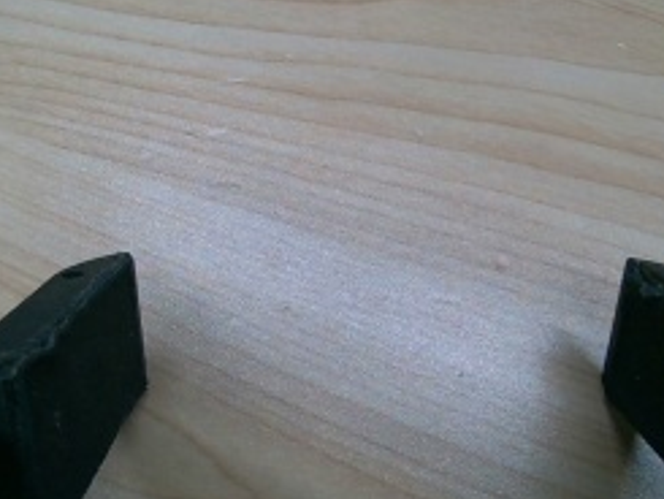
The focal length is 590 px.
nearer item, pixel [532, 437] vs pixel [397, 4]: pixel [532, 437]
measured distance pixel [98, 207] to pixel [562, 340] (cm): 9.2
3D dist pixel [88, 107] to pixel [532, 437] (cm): 11.2
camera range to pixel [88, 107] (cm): 12.9
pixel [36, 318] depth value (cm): 6.9
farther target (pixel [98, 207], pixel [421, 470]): pixel [98, 207]
